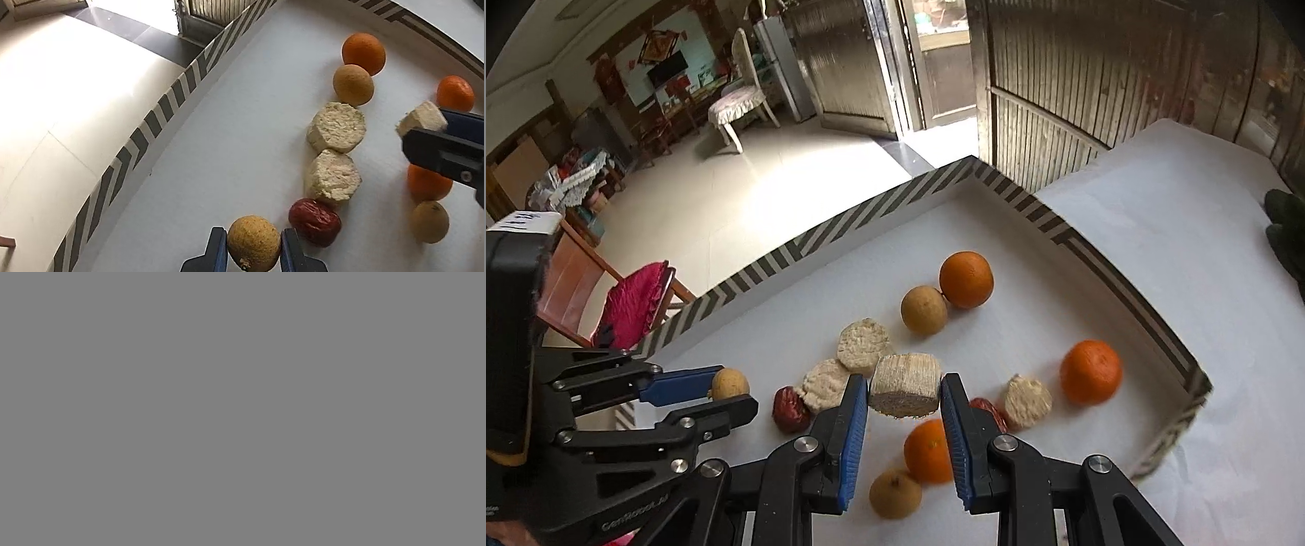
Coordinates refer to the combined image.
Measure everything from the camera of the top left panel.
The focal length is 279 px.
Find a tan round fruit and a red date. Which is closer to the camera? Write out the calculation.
Tan round fruit: at (254, 244), depth ≈ 10.8 cm
Red date: at (315, 222), depth ≈ 13.1 cm
Compare the depths: 10.8 < 13.1
Answer: tan round fruit
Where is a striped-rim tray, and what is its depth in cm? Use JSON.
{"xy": [147, 129], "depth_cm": 12.7}
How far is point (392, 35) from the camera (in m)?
0.201
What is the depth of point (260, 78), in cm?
17.7
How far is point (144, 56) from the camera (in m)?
1.154
